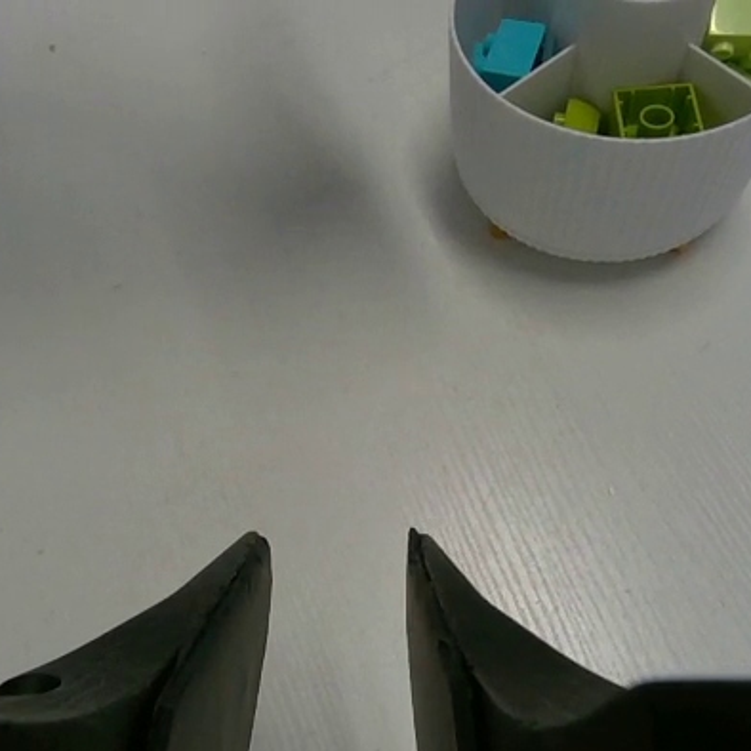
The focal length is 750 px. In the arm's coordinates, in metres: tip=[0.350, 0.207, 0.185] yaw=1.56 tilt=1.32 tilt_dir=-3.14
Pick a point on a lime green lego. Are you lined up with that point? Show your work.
Lime green lego: pixel (649, 113)
Where the gripper would land if lowered vertically: (380, 683)
Offset right in the image ≈ 0.114 m
Offset up in the image ≈ 0.209 m
Image right, in the arm's axes = (cos(yaw), sin(yaw)) = (cos(1.56), sin(1.56)) = (0.011, 1.000)
Image up, in the arm's axes = (-sin(yaw), cos(yaw)) = (-1.000, 0.011)
Move = offset right × image right + offset up × image up = 0.114 × (0.011, 1.000) + 0.209 × (-1.000, 0.011) = (-0.208, 0.116) m
Goal = tip + move = (0.350, 0.207) + (-0.208, 0.116) = (0.142, 0.323) m
Length of the move = √((-0.208)² + 0.116²) = 0.238 m
Lined up (within 0.02 m)? 0.238 ≥ 0.02, so no
